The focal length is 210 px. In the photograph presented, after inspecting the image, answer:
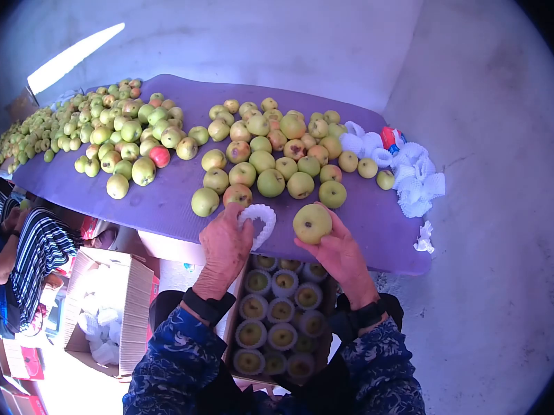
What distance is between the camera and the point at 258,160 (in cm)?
50.8

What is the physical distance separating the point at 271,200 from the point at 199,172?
216mm

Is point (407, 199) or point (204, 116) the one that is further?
point (204, 116)

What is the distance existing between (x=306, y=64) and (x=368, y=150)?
576mm

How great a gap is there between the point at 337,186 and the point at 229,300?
1.114 feet

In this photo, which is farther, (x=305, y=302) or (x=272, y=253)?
(x=305, y=302)

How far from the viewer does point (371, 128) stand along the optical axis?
1.014 m

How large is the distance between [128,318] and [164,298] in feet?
1.009

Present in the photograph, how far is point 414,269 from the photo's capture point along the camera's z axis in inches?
18.42

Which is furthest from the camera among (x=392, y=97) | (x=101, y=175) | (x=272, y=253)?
(x=392, y=97)

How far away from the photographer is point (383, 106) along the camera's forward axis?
34.64 inches

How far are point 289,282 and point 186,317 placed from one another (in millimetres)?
375

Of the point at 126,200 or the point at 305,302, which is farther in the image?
the point at 305,302

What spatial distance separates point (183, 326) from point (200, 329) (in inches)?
1.04

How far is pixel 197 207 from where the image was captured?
0.429 m

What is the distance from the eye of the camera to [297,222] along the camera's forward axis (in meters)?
0.334

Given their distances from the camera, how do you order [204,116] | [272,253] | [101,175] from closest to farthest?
[272,253], [101,175], [204,116]

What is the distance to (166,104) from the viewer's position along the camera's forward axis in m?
0.668

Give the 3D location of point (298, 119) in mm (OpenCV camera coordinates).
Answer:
(62, -249, 566)

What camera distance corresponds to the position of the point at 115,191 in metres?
0.428

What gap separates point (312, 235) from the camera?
326mm

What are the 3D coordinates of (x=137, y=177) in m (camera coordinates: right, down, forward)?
(-0.352, -0.079, 0.453)

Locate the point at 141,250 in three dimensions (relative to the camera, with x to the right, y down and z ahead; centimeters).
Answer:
(-62.5, 19.5, 82.9)
